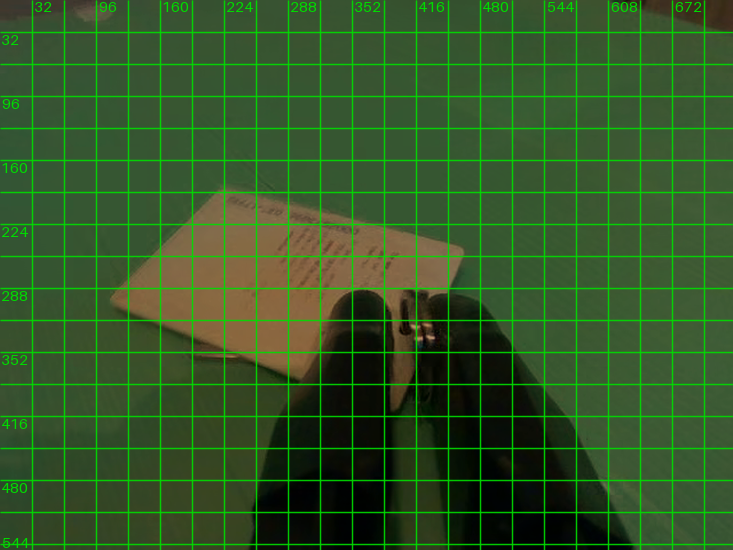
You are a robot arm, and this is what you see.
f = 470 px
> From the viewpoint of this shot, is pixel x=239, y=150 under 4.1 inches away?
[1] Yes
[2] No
2
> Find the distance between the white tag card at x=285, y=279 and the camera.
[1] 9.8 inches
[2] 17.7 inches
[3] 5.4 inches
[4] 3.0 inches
3
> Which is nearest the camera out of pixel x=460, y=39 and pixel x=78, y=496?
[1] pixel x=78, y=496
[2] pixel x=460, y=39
1
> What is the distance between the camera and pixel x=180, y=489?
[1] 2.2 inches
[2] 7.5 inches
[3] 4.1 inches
3
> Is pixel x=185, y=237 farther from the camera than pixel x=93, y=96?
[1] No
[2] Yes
1
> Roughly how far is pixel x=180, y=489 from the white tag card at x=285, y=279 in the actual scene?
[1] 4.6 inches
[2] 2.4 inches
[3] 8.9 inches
2
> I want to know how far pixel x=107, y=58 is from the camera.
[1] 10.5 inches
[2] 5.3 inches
1
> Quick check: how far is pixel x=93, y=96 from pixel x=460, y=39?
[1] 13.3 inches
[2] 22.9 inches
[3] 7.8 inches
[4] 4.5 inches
3
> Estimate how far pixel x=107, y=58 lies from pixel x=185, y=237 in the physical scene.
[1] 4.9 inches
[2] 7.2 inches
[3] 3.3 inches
2
